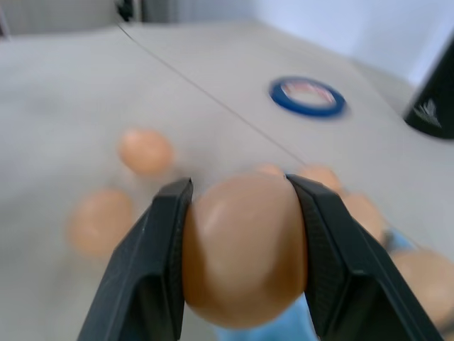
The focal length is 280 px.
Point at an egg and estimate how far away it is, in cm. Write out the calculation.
Location: (245, 259)
Edges: (244, 174), (244, 327)
Size in pixels = 327 − 174 = 153 px
Actual size ≈ 4.2 cm
Distance = focal length × actual size / size in pixels = 280 × 4.2 / 153 = 7.7 cm
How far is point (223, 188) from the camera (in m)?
0.082
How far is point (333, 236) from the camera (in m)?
0.062
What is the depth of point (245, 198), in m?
0.077
